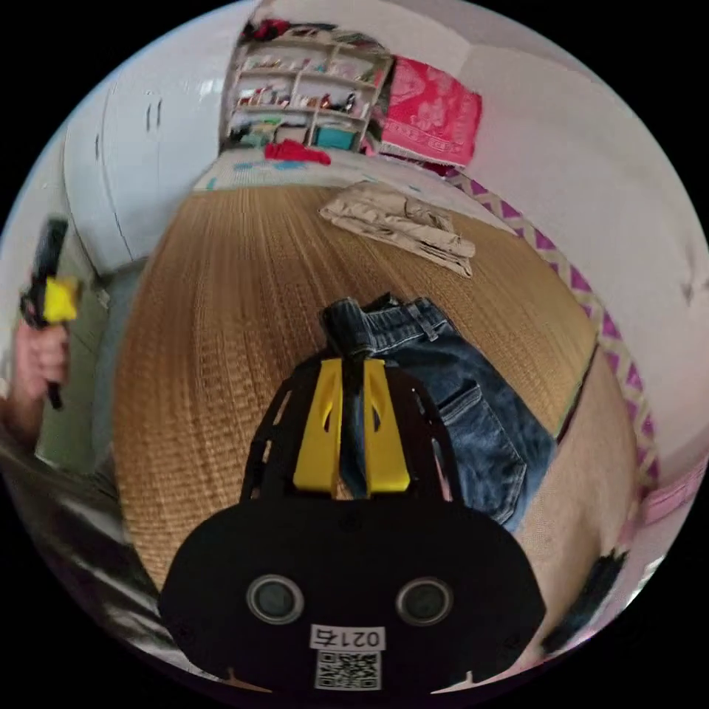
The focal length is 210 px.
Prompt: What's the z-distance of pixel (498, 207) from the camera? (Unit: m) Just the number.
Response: 1.172

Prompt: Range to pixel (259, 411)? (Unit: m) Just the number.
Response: 0.216

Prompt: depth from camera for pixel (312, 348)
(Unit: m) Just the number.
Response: 0.267

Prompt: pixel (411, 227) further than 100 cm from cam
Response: no

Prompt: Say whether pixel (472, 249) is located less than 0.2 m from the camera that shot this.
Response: no

